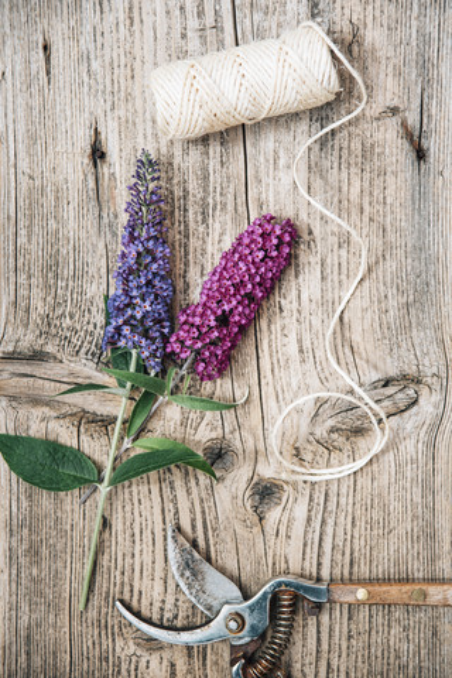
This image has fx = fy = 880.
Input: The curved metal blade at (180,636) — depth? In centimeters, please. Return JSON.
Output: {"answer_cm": 51}
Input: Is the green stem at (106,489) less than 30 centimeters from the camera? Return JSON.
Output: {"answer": false}
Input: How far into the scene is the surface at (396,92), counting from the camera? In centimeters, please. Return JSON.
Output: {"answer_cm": 52}
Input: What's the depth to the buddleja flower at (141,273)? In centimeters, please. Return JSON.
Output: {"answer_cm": 50}
